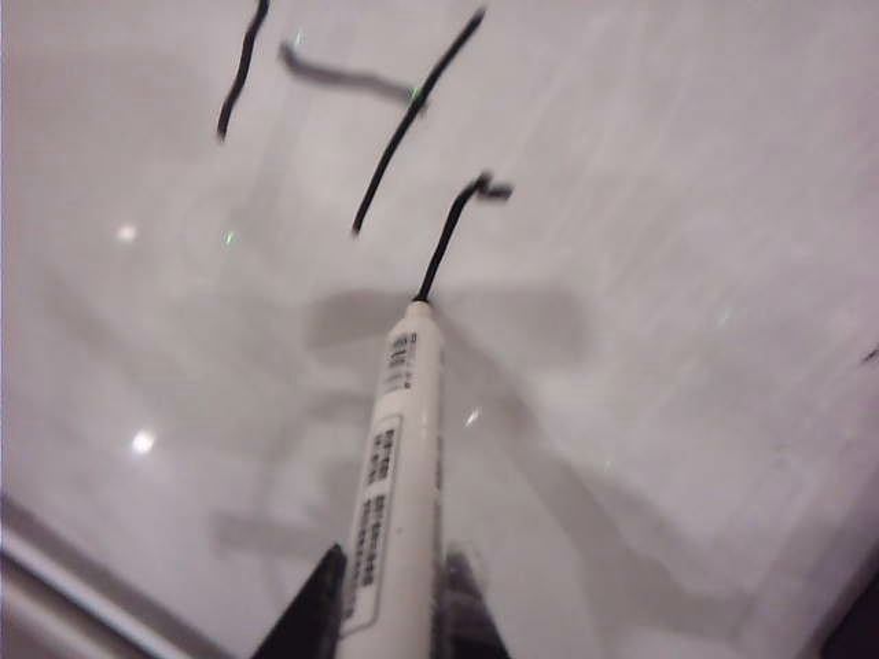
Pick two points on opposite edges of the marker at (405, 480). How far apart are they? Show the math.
Physical span ≈ 1.4 cm
Edges: (362, 475), (439, 484)
Apparent span = √((439 − 362)² + (484 − 475)²) = 78 px
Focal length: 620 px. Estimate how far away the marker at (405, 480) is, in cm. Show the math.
Depth = focal length × physical span / apparent span = 620 × 1.4 / 78 = 11.1 cm
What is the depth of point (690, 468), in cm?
17.5
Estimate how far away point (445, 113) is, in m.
0.158
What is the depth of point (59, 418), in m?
0.253
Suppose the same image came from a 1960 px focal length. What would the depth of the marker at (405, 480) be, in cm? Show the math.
Depth = focal length × physical span / apparent span = 1960 × 1.4 / 78 = 35.2 cm
